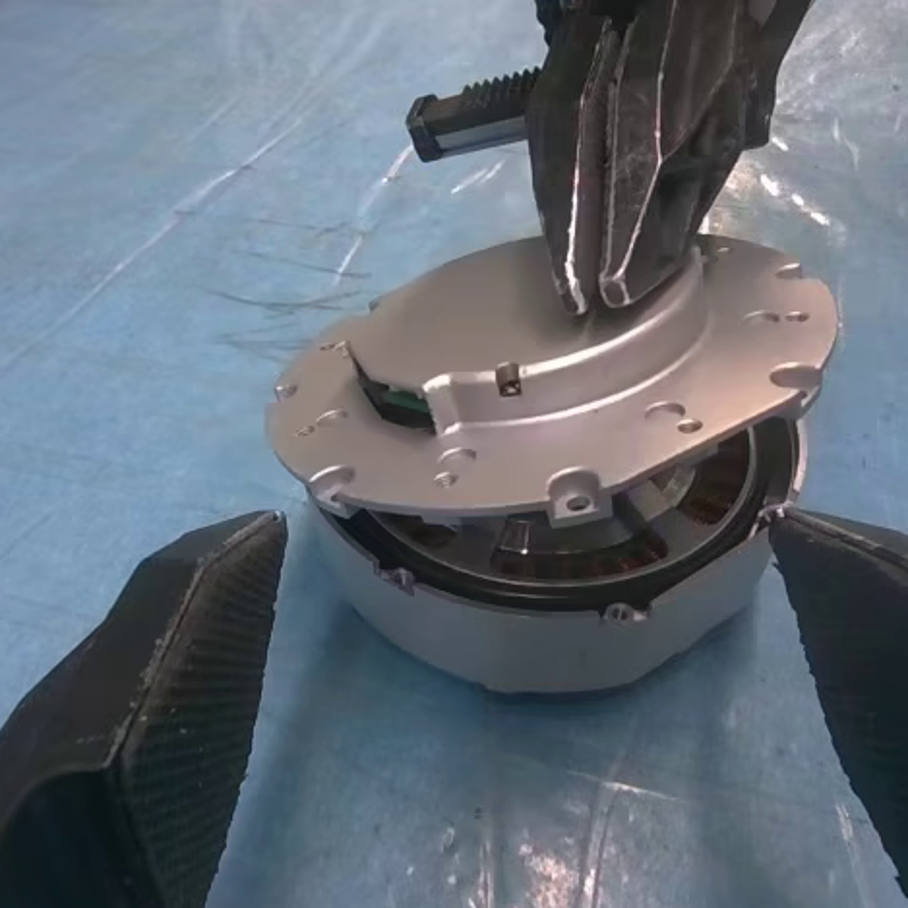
The round grey metal motor housing at pixel (541,484) is at a depth of 9.9 cm.
The estimated width of the round grey metal motor housing at pixel (541,484) is 8.9 cm.
